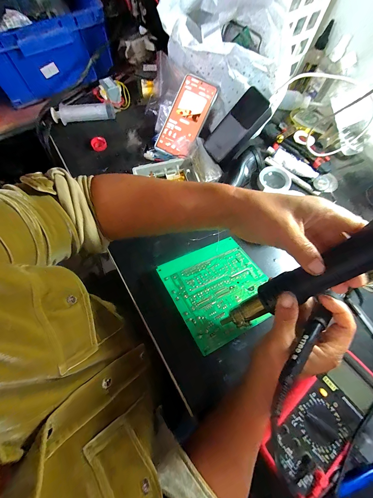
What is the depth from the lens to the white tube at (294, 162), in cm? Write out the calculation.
Opposite edges: (274, 154), (316, 177)
Real size across the view ≈ 10.2 cm
Apparent size = √((316 − 274)² + (177 − 154)²) = 48 px
Focal length ≈ 220 px
Depth = focal length × real size ÷ apparent size = 220 × 10.2 ÷ 48 = 46.8 cm
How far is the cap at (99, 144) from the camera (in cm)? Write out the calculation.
Opposite edges: (90, 144), (107, 144)
Real size across the view ≈ 3.8 cm
Apparent size = 107 − 90 = 17 px
Depth = focal length × real size ÷ apparent size = 220 × 3.8 ÷ 17 = 49.2 cm
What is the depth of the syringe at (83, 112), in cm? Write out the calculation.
Opposite edges: (51, 115), (115, 113)
Real size across the view ≈ 14.6 cm
Apparent size = √((115 − 51)² + (115 − 113)²) = 64 px
Depth = focal length × real size ÷ apparent size = 220 × 14.6 ÷ 64 = 50.2 cm
